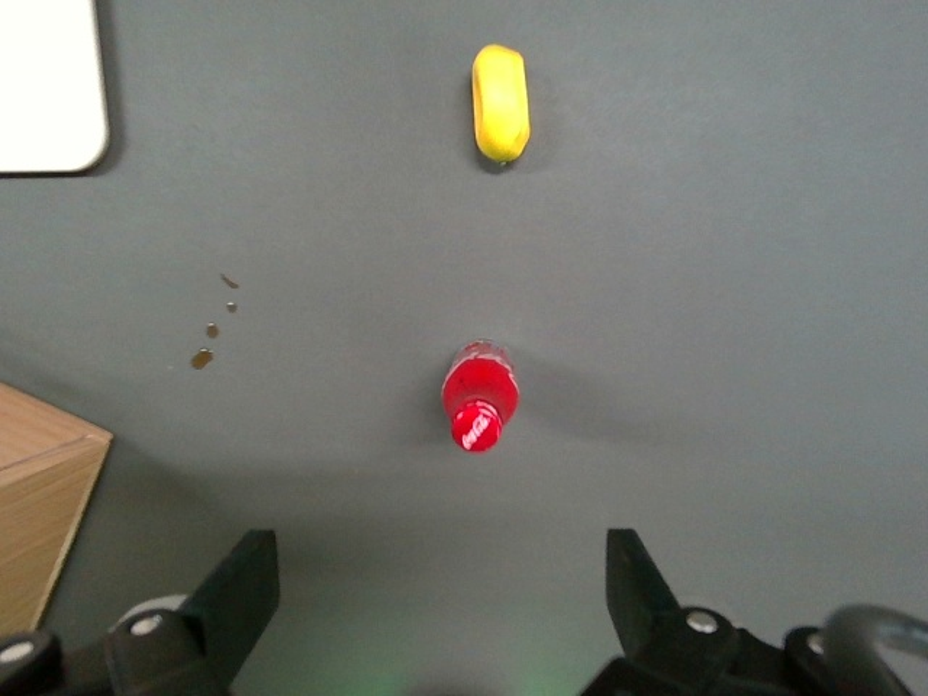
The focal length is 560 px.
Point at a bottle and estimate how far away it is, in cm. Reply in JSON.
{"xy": [479, 390], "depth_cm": 33.3}
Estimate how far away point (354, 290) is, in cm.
47.8
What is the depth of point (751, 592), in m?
0.511
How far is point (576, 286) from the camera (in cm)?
47.3
